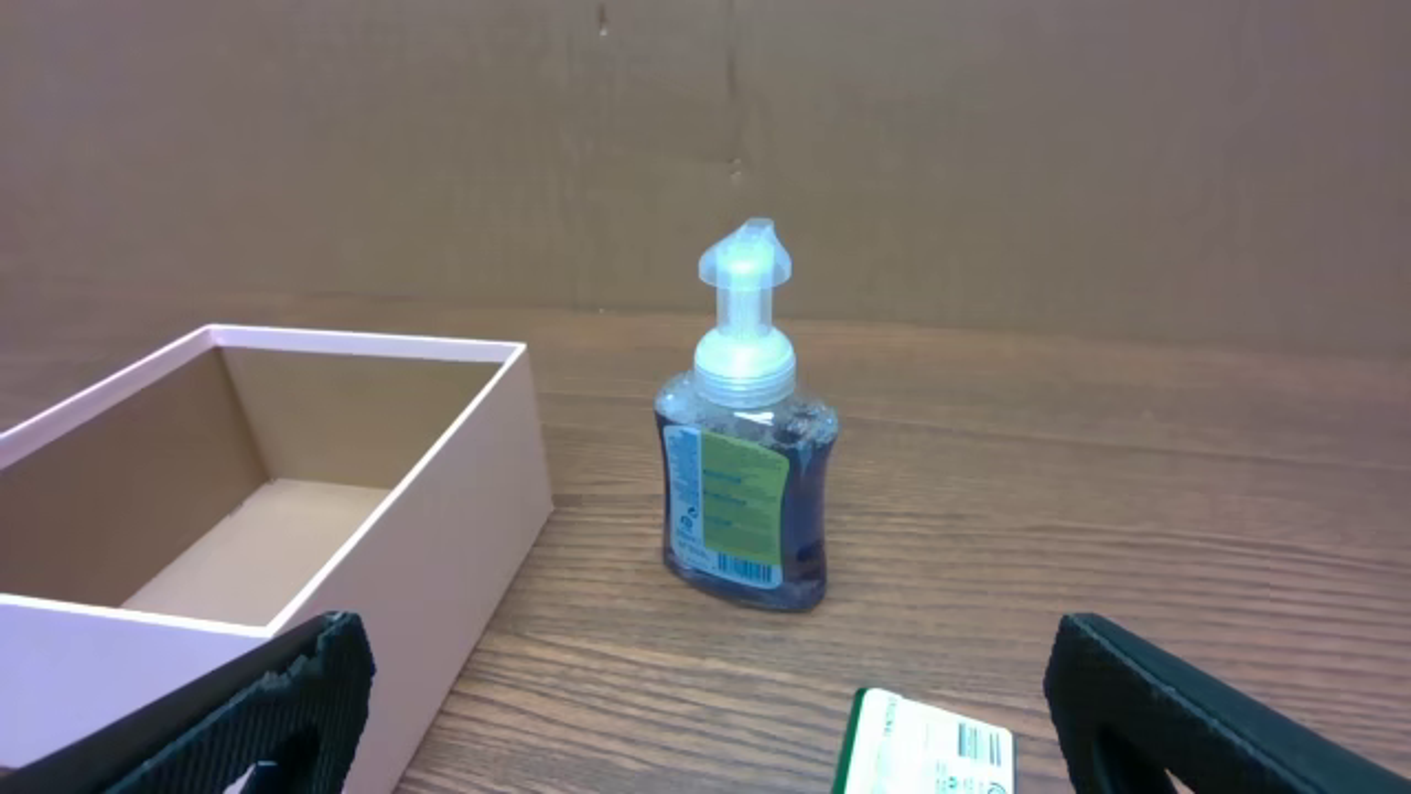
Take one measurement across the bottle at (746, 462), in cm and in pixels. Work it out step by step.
True size: about 17.2 cm
Edge pixels: (746, 223), (746, 603)
Size in the image = 603 - 223 = 380 px
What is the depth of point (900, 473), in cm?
42.6
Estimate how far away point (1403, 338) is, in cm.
53.5
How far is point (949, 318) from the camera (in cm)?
60.0
